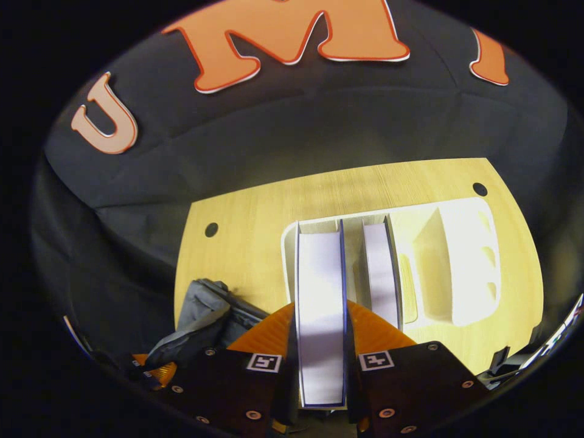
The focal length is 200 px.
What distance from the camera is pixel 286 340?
0.09 metres

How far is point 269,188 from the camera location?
60.1cm

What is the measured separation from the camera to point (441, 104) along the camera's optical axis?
0.24m

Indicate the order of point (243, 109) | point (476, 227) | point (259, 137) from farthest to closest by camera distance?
1. point (259, 137)
2. point (243, 109)
3. point (476, 227)

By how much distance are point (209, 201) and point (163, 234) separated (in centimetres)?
36.0

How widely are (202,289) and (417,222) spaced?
0.52 metres

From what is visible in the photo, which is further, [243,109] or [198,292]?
[198,292]

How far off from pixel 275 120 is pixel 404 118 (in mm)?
270

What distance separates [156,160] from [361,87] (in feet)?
1.69

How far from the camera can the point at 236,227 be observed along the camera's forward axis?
1.847 ft

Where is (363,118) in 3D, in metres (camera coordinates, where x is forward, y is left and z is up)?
(0.330, -0.139, 0.236)

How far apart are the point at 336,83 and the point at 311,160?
0.859 ft

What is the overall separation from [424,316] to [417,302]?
1.65 inches

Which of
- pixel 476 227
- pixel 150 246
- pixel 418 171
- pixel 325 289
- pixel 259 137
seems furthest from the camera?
pixel 150 246

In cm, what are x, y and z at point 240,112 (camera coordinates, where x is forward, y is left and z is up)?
(31.5, 10.6, 23.3)

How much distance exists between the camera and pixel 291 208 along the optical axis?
1.766 ft

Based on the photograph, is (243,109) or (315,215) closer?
(243,109)

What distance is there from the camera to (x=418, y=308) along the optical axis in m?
0.30

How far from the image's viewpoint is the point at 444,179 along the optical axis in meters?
0.43

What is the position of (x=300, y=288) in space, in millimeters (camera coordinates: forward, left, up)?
(118, -4, -51)

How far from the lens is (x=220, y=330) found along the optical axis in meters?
0.34

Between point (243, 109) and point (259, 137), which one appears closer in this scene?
point (243, 109)

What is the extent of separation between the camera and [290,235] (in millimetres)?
291
